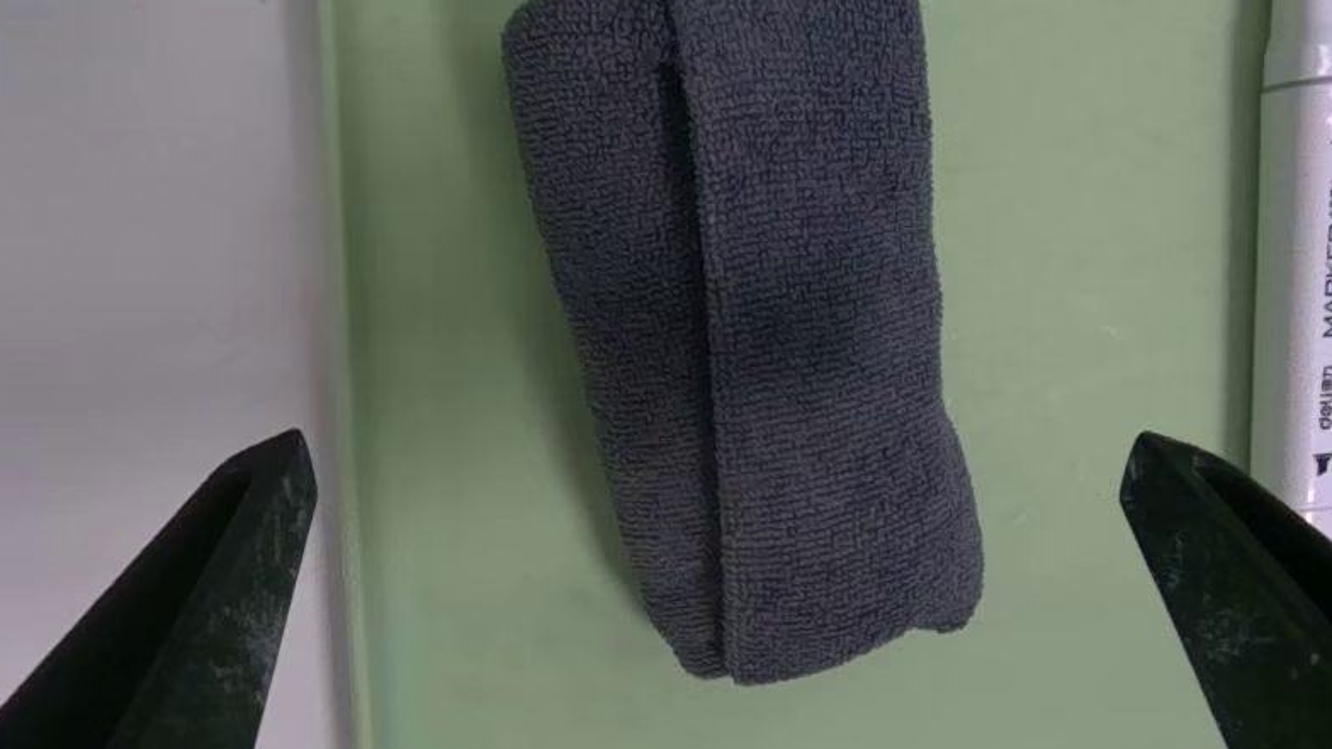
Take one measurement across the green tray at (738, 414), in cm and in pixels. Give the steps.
Actual size ≈ 18.0 cm
Endpoints: (343, 417), (1243, 412)
Size in pixels = √((1243 - 343)² + (417 - 412)²) = 900 px
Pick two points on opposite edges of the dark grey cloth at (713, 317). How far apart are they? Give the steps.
Actual size ≈ 6.1 cm
Endpoints: (573, 336), (939, 287)
Size in pixels = √((939 - 573)² + (336 - 287)²) = 369 px
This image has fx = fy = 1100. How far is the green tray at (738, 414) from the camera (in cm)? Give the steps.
Depth = focal length · actual size / size in pixels = 1100 · 18.0 / 900 = 22.0 cm
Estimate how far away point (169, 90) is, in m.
0.190
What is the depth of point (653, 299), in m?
0.169
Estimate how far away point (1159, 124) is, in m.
0.210
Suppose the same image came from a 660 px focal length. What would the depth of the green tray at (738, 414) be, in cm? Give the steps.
Depth = focal length · actual size / size in pixels = 660 · 18.0 / 900 = 13.2 cm
